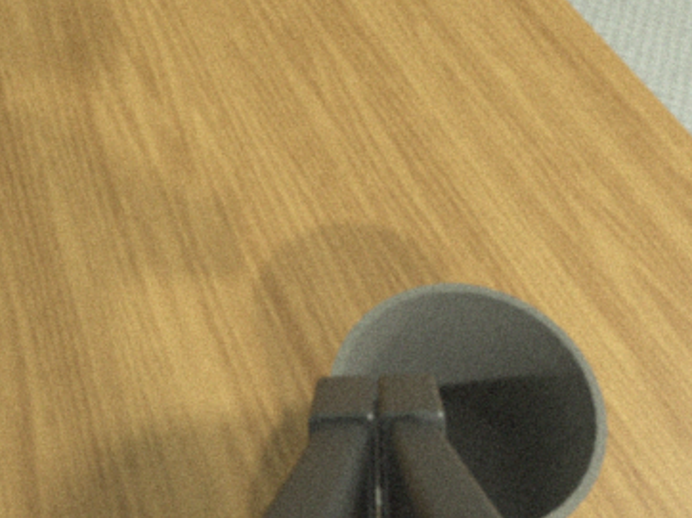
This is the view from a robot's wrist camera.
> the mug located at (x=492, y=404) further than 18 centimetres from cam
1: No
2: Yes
2: Yes
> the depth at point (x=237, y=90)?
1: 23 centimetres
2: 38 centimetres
2: 38 centimetres
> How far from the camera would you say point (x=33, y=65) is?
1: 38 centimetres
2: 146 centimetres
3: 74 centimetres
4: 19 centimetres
1: 38 centimetres
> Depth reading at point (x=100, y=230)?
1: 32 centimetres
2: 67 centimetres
1: 32 centimetres
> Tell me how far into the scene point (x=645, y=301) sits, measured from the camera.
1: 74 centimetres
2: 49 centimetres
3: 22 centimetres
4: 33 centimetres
4: 33 centimetres
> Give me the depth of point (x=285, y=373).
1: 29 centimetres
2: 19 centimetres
1: 29 centimetres
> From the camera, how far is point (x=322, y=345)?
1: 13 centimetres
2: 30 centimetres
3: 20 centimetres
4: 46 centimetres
2: 30 centimetres
